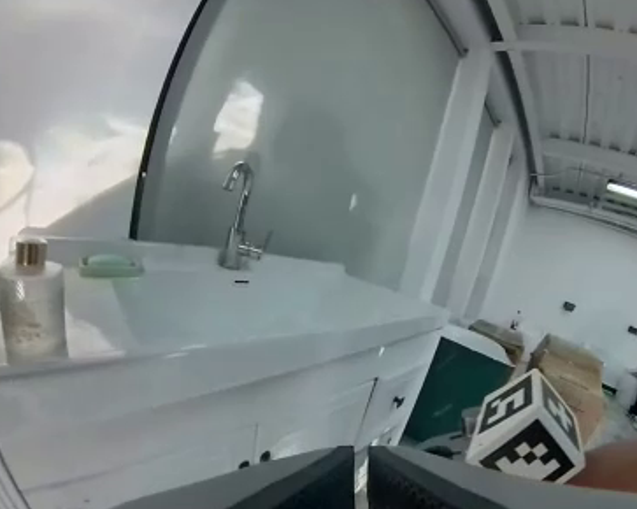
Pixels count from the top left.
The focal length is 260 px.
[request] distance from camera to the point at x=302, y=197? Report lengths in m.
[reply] about 1.035 m
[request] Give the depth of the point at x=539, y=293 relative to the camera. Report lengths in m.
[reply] about 3.329 m
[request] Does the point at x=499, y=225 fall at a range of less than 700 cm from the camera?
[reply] yes
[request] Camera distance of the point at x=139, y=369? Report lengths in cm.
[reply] about 17.2 cm
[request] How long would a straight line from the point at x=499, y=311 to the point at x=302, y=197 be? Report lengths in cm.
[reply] about 393.4 cm
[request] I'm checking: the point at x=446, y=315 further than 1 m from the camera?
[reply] no
